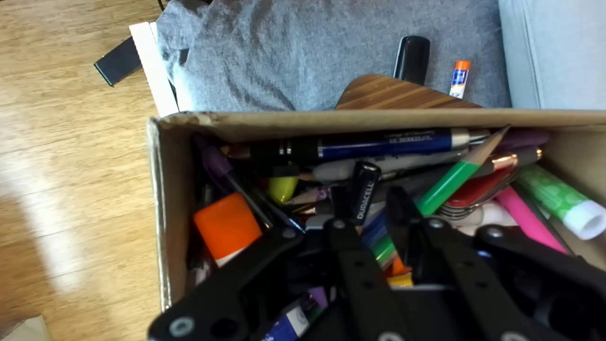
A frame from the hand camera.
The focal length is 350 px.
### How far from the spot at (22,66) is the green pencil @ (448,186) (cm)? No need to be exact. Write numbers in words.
one hundred twenty-eight centimetres

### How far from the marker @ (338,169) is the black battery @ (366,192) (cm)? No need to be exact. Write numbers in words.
two centimetres

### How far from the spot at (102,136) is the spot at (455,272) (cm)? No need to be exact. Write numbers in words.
one hundred nineteen centimetres

